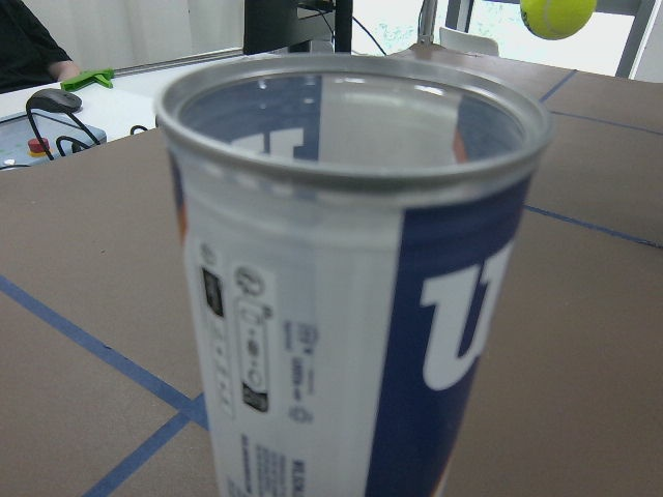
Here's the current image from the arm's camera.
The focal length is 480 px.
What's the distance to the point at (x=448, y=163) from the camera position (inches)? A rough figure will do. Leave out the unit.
5
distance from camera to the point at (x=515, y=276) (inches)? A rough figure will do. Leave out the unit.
16
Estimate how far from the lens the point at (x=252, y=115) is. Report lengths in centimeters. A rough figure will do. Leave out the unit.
12
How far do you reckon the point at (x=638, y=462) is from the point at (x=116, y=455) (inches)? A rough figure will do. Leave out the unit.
11
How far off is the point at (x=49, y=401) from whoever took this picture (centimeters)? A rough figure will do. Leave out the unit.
28
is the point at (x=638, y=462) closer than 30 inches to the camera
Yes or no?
Yes
